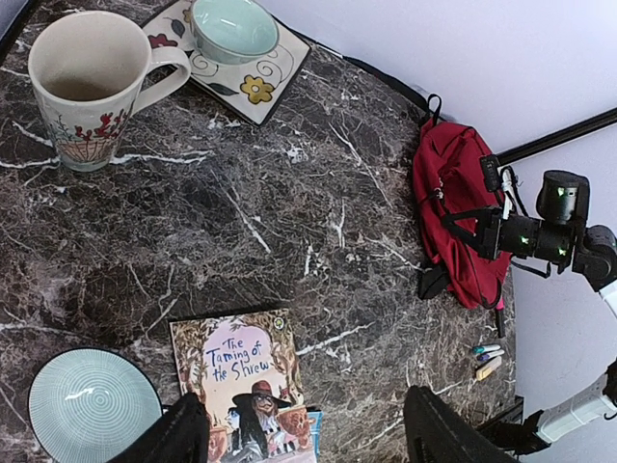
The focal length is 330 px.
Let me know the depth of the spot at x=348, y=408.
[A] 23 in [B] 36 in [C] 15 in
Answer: [C]
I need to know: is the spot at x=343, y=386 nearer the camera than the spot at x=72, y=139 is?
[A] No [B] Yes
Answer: [A]
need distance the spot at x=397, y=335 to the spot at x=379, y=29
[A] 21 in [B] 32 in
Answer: [A]
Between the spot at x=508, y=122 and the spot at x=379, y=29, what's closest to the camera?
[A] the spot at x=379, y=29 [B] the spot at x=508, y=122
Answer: [A]
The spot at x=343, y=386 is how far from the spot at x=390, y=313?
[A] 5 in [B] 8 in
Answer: [A]
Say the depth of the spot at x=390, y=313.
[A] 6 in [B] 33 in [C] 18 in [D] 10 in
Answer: [C]
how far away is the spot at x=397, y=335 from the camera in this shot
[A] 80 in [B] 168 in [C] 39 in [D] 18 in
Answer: [D]
